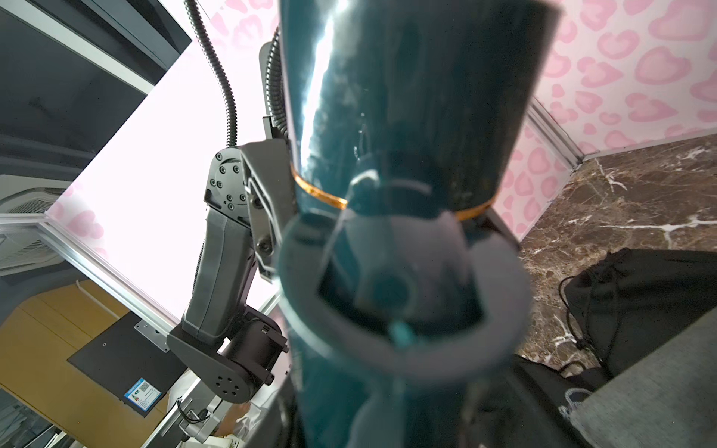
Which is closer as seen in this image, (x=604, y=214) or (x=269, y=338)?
(x=269, y=338)

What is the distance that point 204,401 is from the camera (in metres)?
0.070

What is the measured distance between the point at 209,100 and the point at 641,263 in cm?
86.8

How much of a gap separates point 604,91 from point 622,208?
0.818 feet

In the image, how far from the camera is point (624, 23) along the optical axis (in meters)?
0.442

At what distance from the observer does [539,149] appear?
716 millimetres

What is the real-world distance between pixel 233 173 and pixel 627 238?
2.049 ft

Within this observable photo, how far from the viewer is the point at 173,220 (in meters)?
0.640

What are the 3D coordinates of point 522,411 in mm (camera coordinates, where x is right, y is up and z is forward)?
(39, -41, 58)

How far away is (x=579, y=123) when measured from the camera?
0.638m

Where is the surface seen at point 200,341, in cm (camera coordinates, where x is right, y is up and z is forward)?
(-19.2, -13.4, 30.9)

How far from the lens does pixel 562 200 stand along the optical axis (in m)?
0.622

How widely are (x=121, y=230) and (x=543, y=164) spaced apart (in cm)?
114.3

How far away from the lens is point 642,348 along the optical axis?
27.7 cm

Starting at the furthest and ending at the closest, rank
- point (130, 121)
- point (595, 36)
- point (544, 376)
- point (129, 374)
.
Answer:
1. point (129, 374)
2. point (130, 121)
3. point (595, 36)
4. point (544, 376)

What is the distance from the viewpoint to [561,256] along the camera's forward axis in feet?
1.706

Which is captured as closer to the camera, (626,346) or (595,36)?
(626,346)
